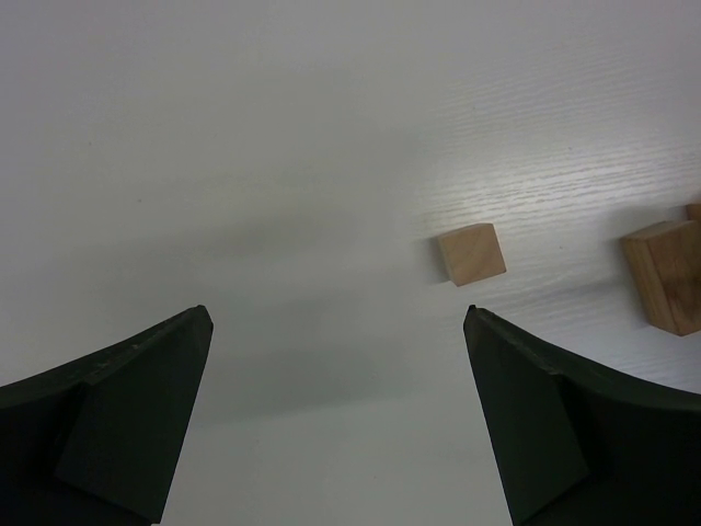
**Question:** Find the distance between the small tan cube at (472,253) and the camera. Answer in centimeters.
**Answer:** 24.4 cm

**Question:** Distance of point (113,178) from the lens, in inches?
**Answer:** 11.2 in

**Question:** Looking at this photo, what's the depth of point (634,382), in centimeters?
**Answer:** 8.0 cm

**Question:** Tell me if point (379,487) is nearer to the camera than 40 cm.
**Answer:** yes

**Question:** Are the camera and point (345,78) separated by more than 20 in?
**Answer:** no

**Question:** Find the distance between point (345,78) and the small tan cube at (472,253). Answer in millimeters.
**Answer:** 135 mm

